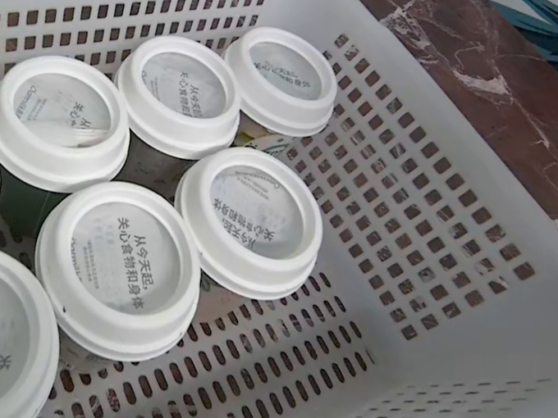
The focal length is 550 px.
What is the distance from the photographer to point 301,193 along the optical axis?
293 mm

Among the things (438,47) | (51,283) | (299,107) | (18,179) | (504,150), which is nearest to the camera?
(51,283)

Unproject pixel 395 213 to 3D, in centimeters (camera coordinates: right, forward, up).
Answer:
(6.2, 37.3, -0.1)

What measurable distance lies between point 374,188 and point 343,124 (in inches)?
1.65

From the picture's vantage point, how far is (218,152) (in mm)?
278

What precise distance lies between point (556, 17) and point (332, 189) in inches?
20.00

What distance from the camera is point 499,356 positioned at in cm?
34.0

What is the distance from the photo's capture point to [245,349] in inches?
12.89

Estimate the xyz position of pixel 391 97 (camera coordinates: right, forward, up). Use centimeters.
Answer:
(6.1, 36.8, 6.4)

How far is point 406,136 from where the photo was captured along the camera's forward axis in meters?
0.365

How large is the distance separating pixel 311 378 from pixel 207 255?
0.400 feet

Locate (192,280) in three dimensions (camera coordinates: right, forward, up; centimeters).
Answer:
(-3.6, 23.2, -2.8)

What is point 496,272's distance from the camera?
34.8cm

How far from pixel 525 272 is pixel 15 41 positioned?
28.4 cm

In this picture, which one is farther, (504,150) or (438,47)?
(438,47)

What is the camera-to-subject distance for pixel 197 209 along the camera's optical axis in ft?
0.838

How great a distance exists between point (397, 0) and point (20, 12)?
48.5cm

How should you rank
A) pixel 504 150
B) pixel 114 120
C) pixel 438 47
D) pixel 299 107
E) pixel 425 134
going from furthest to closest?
pixel 438 47
pixel 504 150
pixel 425 134
pixel 299 107
pixel 114 120

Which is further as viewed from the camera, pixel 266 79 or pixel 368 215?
pixel 368 215

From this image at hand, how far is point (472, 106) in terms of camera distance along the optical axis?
1.962 feet

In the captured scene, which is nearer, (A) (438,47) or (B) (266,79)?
(B) (266,79)

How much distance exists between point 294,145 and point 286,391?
0.505 ft

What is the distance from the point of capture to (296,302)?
1.195ft
